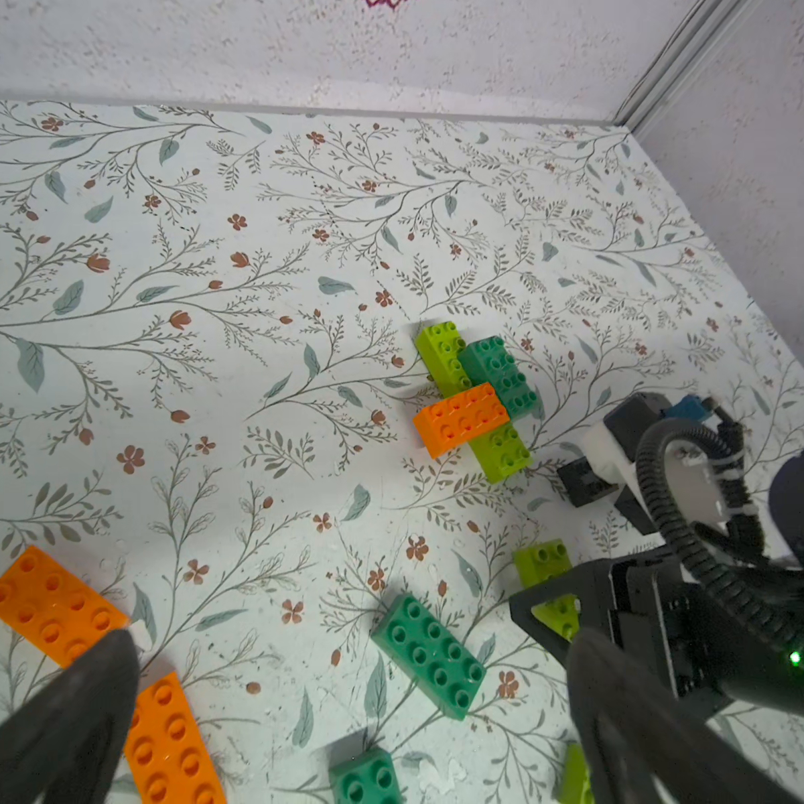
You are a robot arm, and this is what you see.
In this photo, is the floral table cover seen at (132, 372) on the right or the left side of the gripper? Left
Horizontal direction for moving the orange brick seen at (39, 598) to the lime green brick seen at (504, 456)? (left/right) Right
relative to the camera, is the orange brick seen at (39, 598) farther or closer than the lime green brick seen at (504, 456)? Closer
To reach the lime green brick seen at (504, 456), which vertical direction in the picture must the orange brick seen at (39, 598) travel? Up
